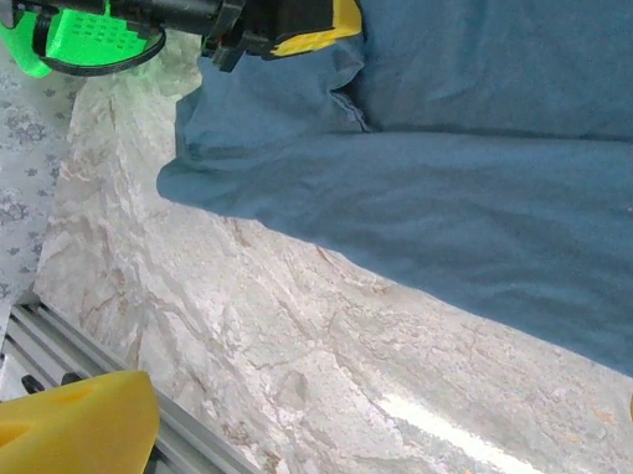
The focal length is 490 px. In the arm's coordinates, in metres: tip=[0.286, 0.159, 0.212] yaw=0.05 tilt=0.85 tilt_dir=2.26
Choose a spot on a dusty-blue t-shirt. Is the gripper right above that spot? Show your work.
Dusty-blue t-shirt: at (525, 158)
Spot straight below the gripper: (605, 336)
Error right in the picture ≈ -0.034 m
Error up in the picture ≈ 0.102 m
Picture right, in the arm's axes = (cos(yaw), sin(yaw)) = (cos(0.05), sin(0.05)) = (0.999, 0.050)
Picture up, in the arm's axes = (-sin(yaw), cos(yaw)) = (-0.050, 0.999)
Move = error right * picture right + error up * picture up = -0.034 * (0.999, 0.050) + 0.102 * (-0.050, 0.999) = (-0.039, 0.100) m
Goal = tip + move = (0.286, 0.159) + (-0.039, 0.100) = (0.247, 0.259) m
Length of the move = sqrt((-0.039)^2 + 0.100^2) = 0.107 m
Lined up (within 0.02 m)? 0.107 >= 0.02, so no
